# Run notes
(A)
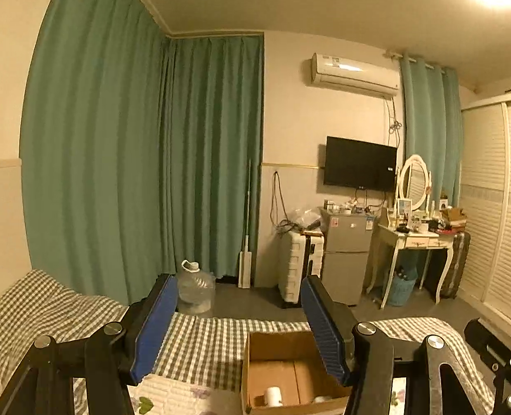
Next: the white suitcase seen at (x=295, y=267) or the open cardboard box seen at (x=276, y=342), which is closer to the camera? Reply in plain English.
The open cardboard box sits closer.
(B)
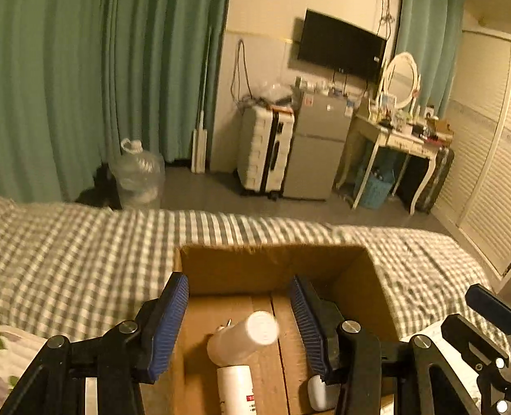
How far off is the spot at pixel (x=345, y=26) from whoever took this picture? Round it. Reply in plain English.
Roughly 1.5 metres.
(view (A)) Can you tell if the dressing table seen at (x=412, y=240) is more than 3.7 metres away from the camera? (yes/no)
No
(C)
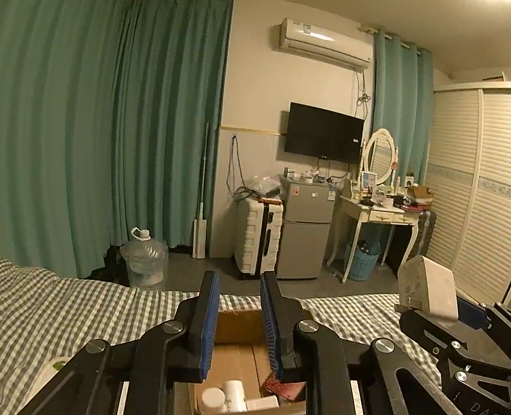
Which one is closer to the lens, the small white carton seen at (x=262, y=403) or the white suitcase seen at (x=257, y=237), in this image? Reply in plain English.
The nearer one is the small white carton.
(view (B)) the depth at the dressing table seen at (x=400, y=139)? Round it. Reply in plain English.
That's 1.6 metres.
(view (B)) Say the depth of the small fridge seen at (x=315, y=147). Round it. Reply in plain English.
I'd estimate 1.7 metres.
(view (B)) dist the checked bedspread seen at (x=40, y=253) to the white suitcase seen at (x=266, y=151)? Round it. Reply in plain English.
They're about 1.5 metres apart.
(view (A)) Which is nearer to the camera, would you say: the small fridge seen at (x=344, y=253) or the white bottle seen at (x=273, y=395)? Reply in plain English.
The white bottle, it seems.
